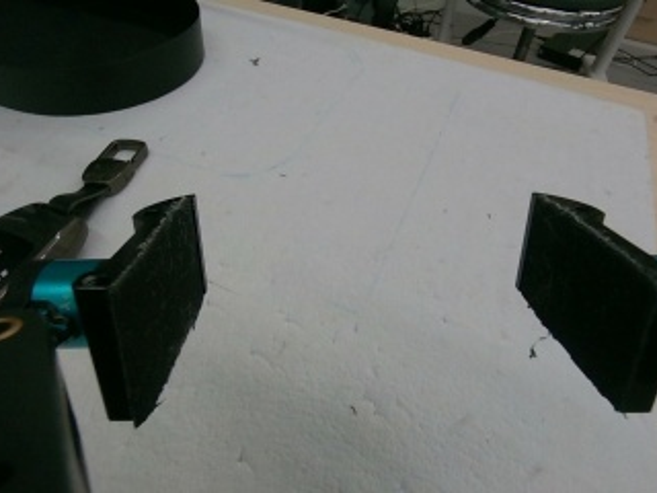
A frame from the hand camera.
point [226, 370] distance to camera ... 6.5 in
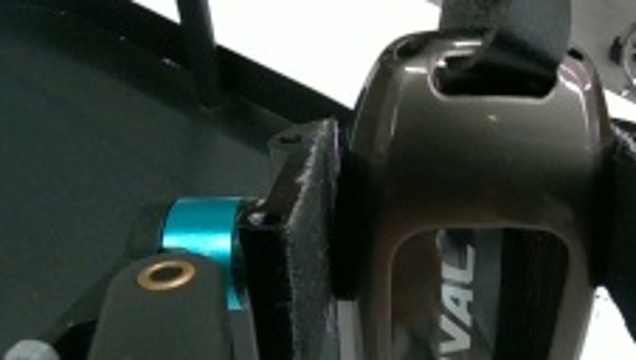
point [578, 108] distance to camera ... 3.3 in
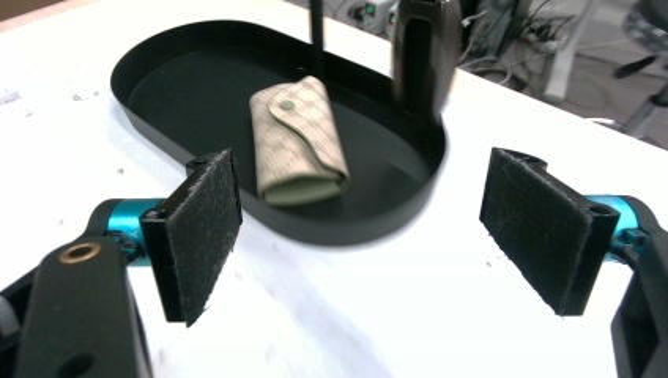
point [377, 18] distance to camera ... 60.1 in
